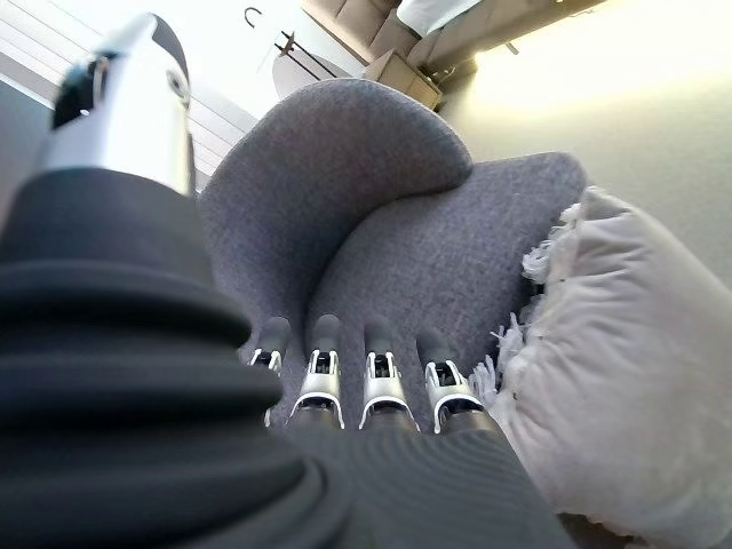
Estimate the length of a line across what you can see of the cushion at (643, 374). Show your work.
True size ≈ 32.3 cm
Endpoints: (591, 519), (688, 252)
Size in the image = sqrt((688 - 591)^2 + (519 - 252)^2) = 284 px
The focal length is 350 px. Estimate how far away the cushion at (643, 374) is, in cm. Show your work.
Depth = focal length * true size / size in the image = 350 * 32.3 / 284 = 39.8 cm
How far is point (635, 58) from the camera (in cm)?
103.8
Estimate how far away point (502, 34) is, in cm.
137.4
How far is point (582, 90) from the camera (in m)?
1.14
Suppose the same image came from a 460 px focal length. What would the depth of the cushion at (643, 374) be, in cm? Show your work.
Depth = focal length * true size / size in the image = 460 * 32.3 / 284 = 52.3 cm
